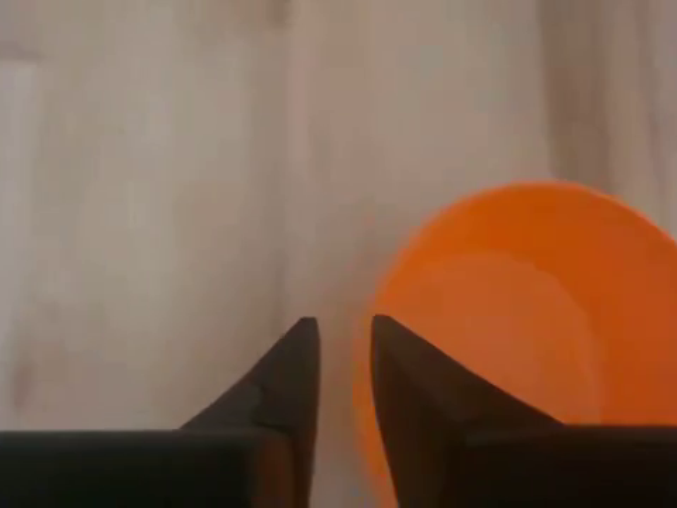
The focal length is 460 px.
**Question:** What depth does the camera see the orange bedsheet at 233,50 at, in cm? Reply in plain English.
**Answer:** I can't find the orange bedsheet in this picture.

**Question:** The orange mini bowl at 549,339 closer than 7 centimetres to the lens? Reply YES or NO.
**Answer:** NO

**Question:** What's the distance from my viewpoint to the spot at 615,65, in cm? Reply in plain English.
**Answer:** Maybe 20.8 centimetres.

**Question:** Can you tell if the spot at 24,350 is closer to the camera than the spot at 437,426? Reply YES or NO.
**Answer:** NO

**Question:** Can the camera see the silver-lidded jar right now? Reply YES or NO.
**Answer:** NO

